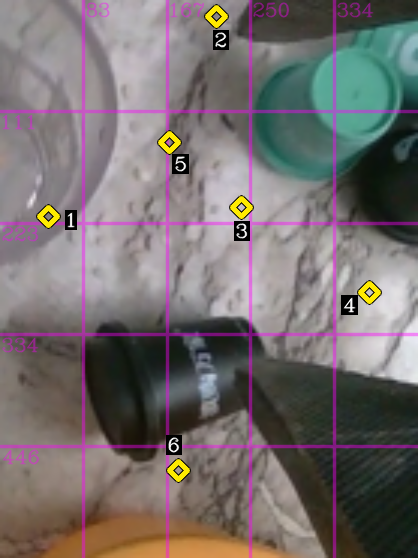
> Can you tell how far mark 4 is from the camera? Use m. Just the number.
0.232
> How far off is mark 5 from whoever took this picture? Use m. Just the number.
0.220
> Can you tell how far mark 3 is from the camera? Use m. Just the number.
0.224
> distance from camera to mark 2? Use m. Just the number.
0.225
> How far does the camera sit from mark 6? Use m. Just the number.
0.217
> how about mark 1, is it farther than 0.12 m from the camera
yep
